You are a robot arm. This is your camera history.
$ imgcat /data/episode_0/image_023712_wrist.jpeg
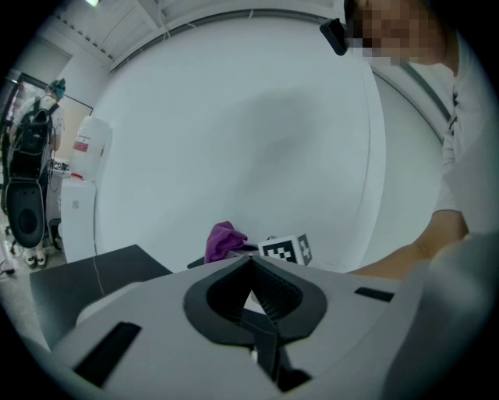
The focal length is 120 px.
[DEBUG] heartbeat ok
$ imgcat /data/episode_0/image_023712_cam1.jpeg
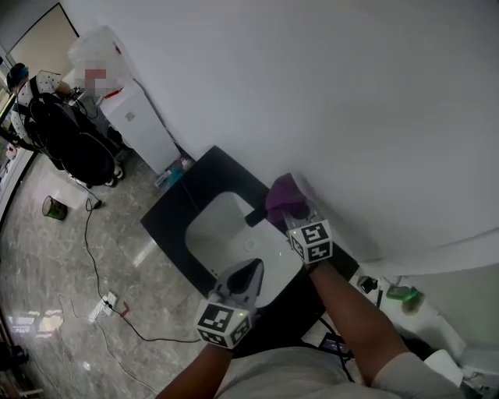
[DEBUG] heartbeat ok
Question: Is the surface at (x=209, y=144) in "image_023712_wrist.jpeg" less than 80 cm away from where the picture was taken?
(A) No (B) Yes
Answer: B

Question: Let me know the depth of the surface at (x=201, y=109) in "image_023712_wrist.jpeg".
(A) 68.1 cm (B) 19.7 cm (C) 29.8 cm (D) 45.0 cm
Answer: D

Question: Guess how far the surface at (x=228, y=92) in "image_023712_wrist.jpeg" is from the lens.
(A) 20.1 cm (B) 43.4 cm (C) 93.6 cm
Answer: B

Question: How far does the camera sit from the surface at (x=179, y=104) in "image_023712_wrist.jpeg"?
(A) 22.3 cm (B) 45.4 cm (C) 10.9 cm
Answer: B

